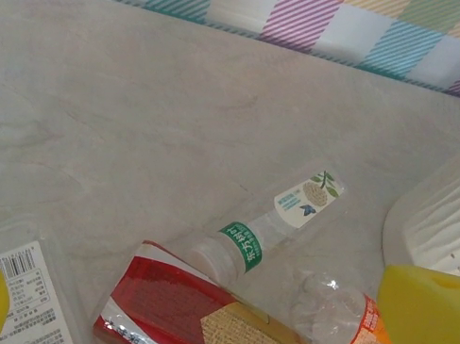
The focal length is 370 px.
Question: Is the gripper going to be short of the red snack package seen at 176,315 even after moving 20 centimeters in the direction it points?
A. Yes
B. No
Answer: B

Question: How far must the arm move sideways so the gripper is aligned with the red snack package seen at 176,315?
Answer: left by 0.9 centimeters

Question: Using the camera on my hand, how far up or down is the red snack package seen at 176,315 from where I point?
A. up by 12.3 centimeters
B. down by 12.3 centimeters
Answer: B

